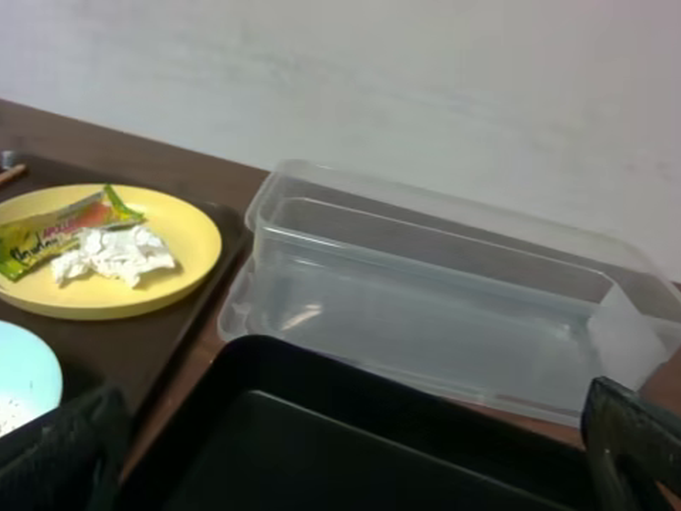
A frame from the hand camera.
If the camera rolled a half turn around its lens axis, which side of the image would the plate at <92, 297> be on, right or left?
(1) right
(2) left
1
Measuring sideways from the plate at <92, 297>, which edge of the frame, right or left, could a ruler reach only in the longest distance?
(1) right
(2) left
1
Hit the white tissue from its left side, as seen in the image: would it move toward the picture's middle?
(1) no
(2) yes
2
